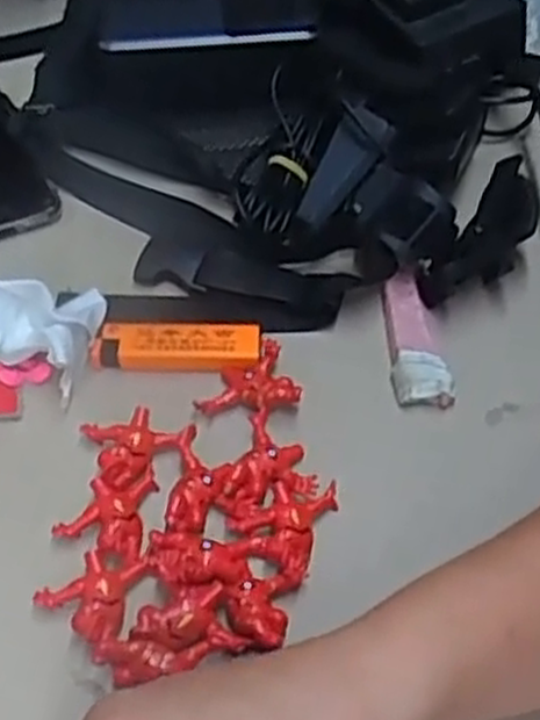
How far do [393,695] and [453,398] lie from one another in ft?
0.62

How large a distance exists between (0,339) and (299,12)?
287 millimetres

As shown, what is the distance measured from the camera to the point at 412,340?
442mm

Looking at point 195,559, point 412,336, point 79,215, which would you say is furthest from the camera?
point 79,215

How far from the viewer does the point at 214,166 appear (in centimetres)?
53.0

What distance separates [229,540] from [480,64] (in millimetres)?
332

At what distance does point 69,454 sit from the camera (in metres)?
0.42

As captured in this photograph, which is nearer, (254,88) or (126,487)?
(126,487)

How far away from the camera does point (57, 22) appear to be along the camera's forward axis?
0.62 m

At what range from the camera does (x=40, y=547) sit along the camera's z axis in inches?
15.06

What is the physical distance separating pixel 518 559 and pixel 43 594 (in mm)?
184

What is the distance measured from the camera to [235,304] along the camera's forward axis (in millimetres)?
460

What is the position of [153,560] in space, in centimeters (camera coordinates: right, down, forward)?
(-4.7, 8.2, 37.6)

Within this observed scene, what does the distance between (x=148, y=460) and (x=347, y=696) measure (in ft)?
0.57

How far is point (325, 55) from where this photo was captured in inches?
20.59

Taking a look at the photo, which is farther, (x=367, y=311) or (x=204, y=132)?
(x=204, y=132)

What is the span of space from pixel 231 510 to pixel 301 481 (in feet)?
0.10

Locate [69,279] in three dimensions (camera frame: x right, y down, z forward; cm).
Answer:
(-10.8, -4.3, 49.6)

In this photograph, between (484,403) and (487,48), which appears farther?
(487,48)

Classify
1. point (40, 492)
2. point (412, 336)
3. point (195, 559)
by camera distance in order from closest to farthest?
point (195, 559)
point (40, 492)
point (412, 336)

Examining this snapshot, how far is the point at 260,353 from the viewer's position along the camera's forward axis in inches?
17.30

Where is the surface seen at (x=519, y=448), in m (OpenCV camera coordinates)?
(0.114, 0.041, 0.426)

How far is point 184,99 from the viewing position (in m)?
0.56
